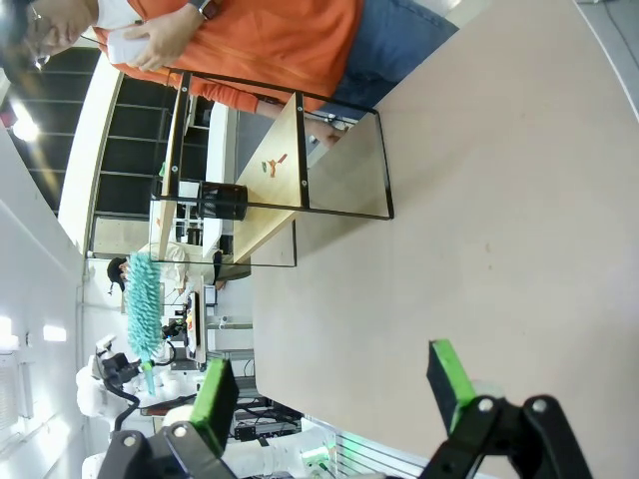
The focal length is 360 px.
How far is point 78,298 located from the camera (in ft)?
15.31

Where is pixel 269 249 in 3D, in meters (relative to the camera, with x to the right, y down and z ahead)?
(-0.158, 0.010, 1.098)

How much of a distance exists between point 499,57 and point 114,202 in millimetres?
6172

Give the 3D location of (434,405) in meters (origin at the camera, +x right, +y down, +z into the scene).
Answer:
(0.161, 0.223, 0.452)

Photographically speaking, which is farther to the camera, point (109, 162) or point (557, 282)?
point (109, 162)

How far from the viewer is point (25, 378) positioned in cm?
240.3

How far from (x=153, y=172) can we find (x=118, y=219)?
103.8 centimetres

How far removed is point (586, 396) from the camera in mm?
258

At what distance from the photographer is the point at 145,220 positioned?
5527 millimetres

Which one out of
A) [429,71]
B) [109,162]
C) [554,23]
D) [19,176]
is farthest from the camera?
[109,162]

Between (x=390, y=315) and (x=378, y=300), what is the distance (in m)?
0.04

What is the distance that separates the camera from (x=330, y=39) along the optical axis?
610 millimetres

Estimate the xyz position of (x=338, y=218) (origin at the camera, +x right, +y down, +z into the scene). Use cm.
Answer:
(3.8, -5.8, 72.3)

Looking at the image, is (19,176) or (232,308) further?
(232,308)

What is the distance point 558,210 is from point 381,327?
0.35 metres

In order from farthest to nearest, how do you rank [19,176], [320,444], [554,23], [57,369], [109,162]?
[109,162] > [57,369] > [19,176] > [320,444] > [554,23]

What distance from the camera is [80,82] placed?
498.8cm

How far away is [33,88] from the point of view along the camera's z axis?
448.0cm

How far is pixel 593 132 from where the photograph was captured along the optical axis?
26.6cm

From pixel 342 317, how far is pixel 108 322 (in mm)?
5568

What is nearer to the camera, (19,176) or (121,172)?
(19,176)

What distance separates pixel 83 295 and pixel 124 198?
1.77 meters

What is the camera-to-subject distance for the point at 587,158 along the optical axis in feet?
0.90
